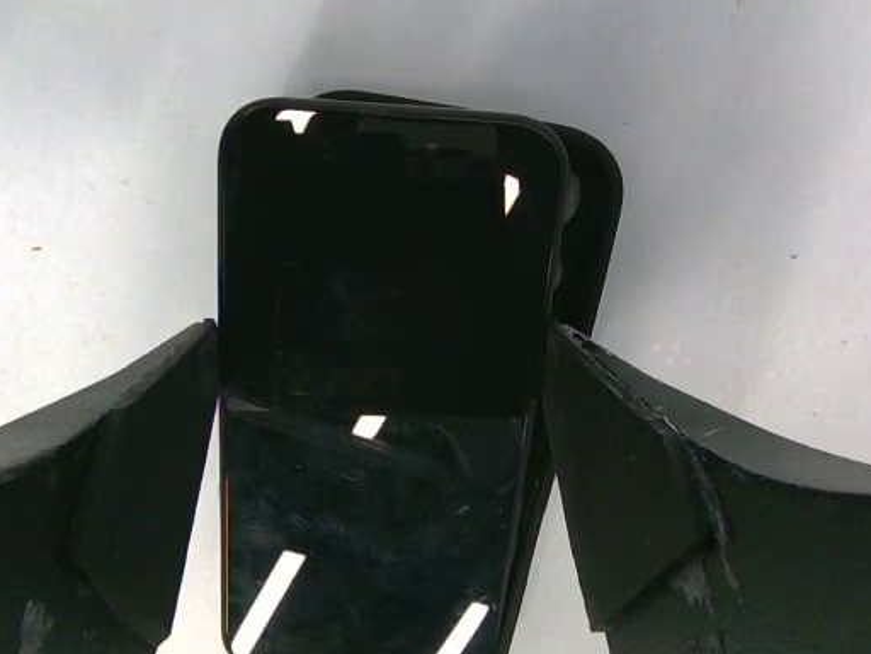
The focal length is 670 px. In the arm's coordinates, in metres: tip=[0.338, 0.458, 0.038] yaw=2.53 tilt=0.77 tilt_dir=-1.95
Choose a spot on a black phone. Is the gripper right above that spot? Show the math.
Black phone: pixel (390, 232)
Going straight down, the gripper lands at: (379, 338)
Error right in the picture ≈ 0.004 m
Error up in the picture ≈ 0.025 m
Picture right, in the arm's axes = (cos(yaw), sin(yaw)) = (cos(2.53), sin(2.53)) = (-0.819, 0.574)
Picture up, in the arm's axes = (-sin(yaw), cos(yaw)) = (-0.574, -0.819)
Move = error right * picture right + error up * picture up = 0.004 * (-0.819, 0.574) + 0.025 * (-0.574, -0.819) = (-0.018, -0.018) m
Target = tip + move = (0.338, 0.458) + (-0.018, -0.018) = (0.320, 0.440) m
Length of the move = sqrt((-0.018)^2 + (-0.018)^2) = 0.025 m
Lined up (within 0.02 m)? 0.025 >= 0.02, so no
